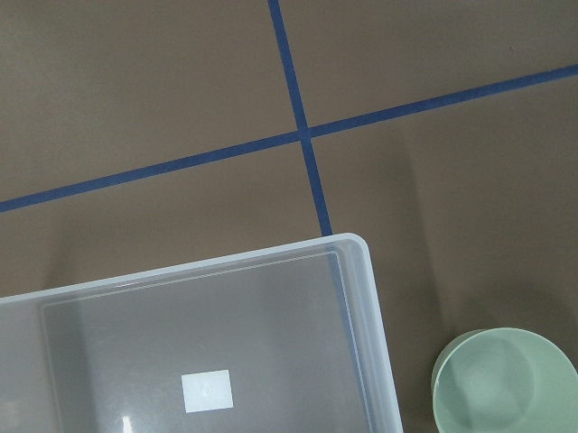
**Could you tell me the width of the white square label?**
~4.4 cm

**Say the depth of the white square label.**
~38.9 cm

